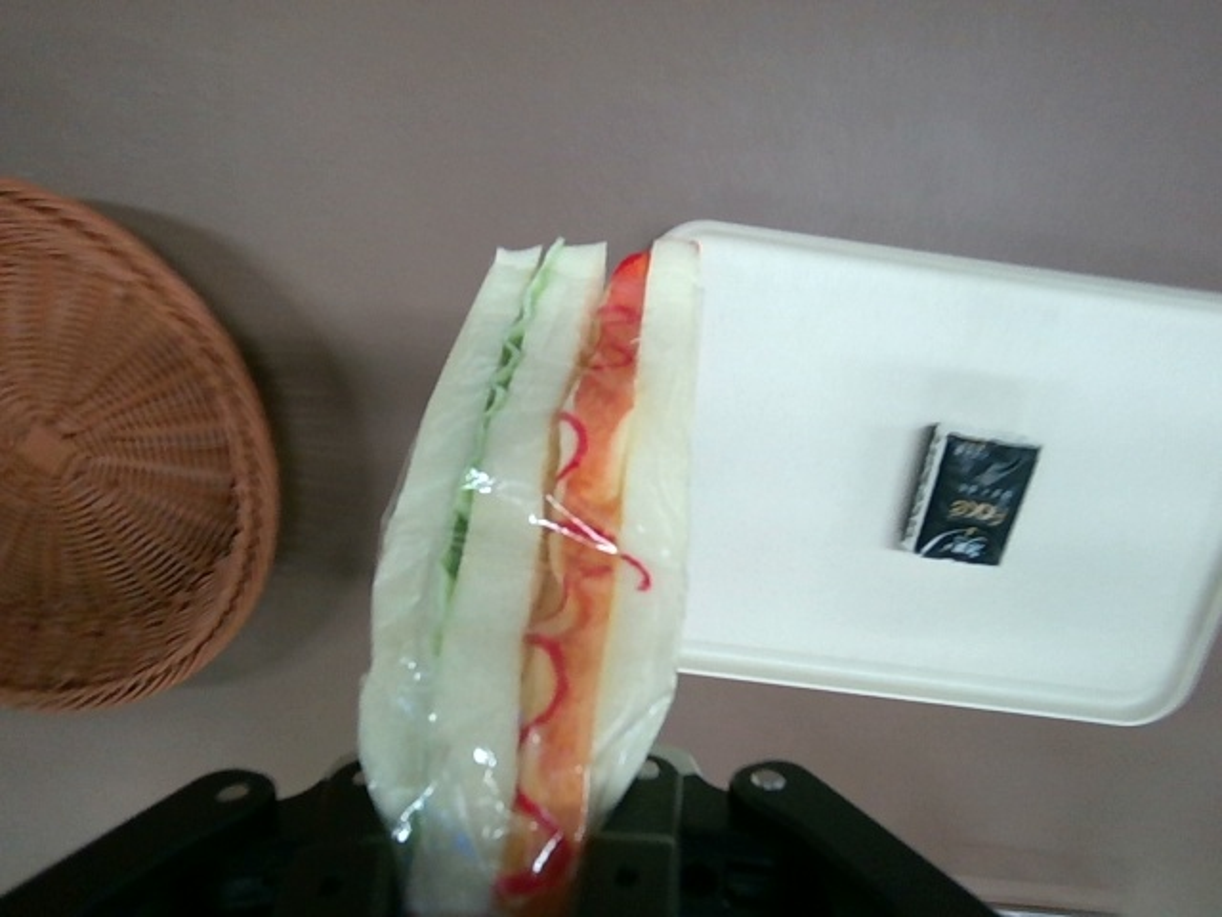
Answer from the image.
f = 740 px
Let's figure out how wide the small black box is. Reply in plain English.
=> 5.7 centimetres, roughly.
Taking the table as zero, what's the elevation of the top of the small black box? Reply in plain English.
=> Its top is 2.7 centimetres up.
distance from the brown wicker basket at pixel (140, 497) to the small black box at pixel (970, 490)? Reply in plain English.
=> About 47.8 centimetres.
